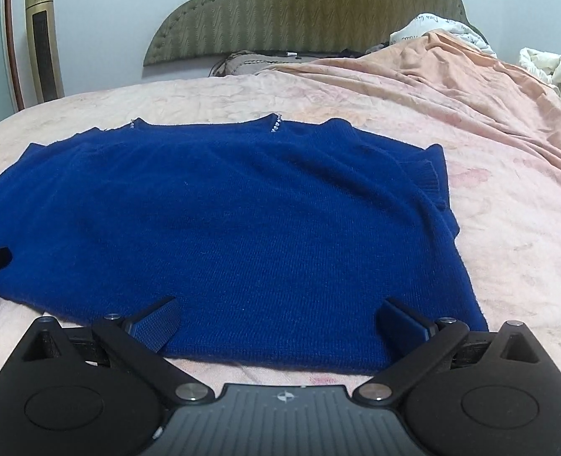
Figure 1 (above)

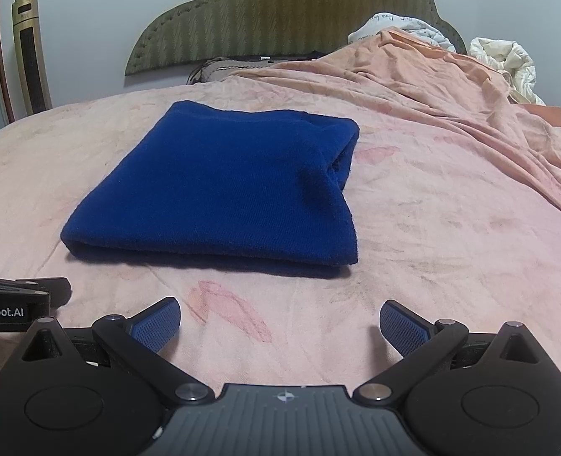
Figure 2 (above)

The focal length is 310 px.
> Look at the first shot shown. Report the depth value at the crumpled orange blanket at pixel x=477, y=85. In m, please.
0.499 meters
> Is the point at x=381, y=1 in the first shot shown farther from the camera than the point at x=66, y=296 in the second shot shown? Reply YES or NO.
YES
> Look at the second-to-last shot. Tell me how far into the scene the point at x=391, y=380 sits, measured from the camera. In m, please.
0.061 meters
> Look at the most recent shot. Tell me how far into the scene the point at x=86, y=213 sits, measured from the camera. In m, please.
0.206 meters
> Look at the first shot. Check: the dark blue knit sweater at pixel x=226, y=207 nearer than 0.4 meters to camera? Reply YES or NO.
YES
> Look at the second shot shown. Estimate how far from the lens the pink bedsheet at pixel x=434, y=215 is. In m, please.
0.238 meters
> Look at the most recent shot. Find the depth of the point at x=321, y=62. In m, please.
0.670 meters
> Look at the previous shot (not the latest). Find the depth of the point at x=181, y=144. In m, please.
0.259 meters
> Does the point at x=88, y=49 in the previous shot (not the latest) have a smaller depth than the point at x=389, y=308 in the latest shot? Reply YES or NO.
NO
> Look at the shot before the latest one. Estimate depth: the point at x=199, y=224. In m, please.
0.187 meters
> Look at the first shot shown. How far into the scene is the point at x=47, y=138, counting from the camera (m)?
0.375 meters
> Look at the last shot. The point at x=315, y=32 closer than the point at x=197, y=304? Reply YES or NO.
NO
